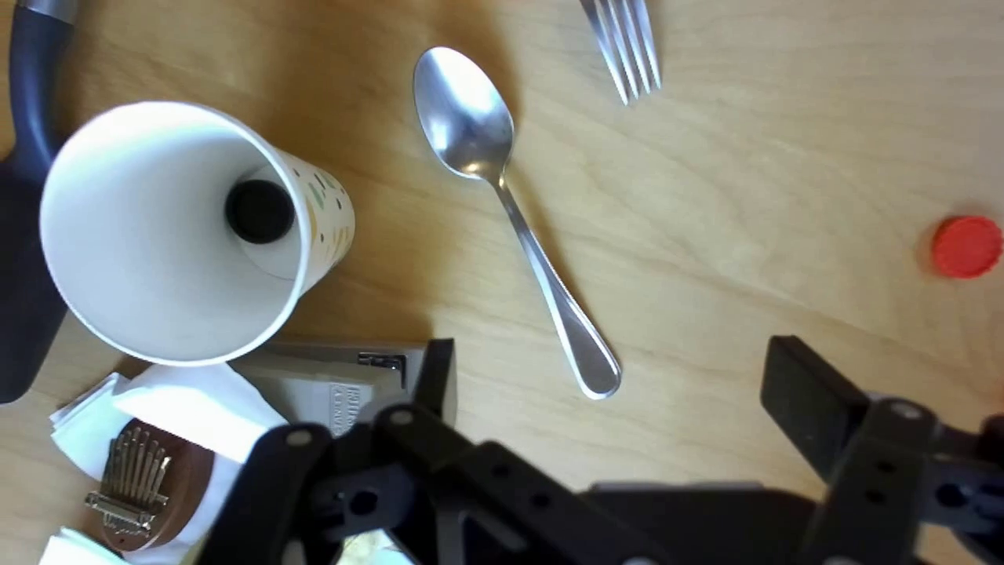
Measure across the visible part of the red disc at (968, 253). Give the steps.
Physical span ≈ 3.2 cm
Endpoints: (968, 216), (968, 278)
Apparent span = 278 - 216 = 62 px
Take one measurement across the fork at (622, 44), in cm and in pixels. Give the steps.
Physical span ≈ 2.7 cm
Endpoints: (602, 53), (653, 33)
Apparent span = √((653 - 602)² + (53 - 33)²) = 55 px
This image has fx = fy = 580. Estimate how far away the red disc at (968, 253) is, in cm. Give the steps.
Distance from the camera = focal length · physical span / apparent span = 580 · 3.2 / 62 = 29.9 cm
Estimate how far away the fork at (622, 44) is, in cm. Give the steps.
Distance from the camera = focal length · physical span / apparent span = 580 · 2.7 / 55 = 28.5 cm
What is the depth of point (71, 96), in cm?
29.2
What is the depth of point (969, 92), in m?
0.29
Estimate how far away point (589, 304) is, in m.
0.30
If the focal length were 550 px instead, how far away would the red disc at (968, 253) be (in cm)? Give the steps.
Distance from the camera = focal length · physical span / apparent span = 550 · 3.2 / 62 = 28.4 cm
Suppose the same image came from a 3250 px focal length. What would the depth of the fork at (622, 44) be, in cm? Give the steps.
Distance from the camera = focal length · physical span / apparent span = 3250 · 2.7 / 55 = 159.5 cm
